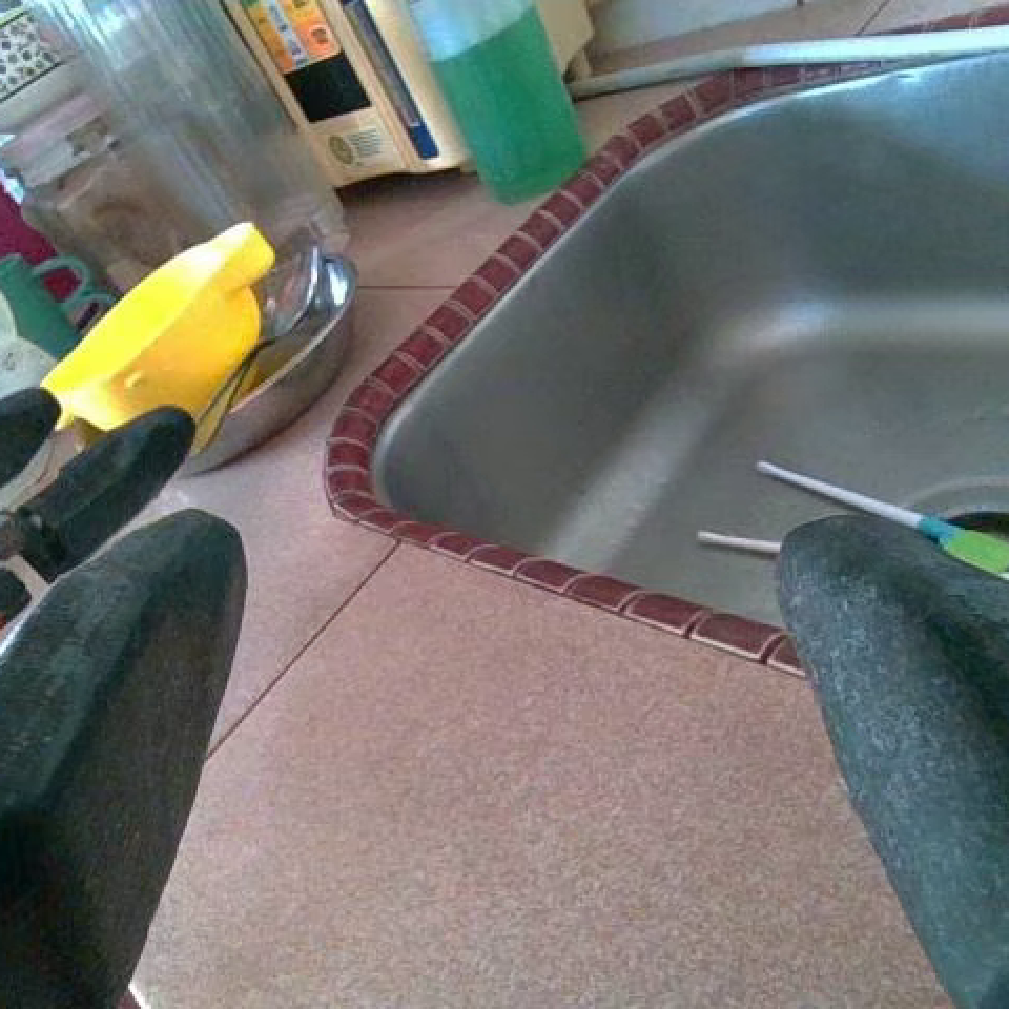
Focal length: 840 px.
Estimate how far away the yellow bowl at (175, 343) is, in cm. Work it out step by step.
Actual span: about 11.4 cm
Edges: (93, 426), (270, 249)
Span in pixels = sqrt((270 - 93)^2 + (426 - 249)^2) = 250 px
Depth = focal length * actual span / span in pixels = 840 * 11.4 / 250 = 38.3 cm
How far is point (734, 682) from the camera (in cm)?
17.9
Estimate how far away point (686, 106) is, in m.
0.438
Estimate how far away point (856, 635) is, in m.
0.082
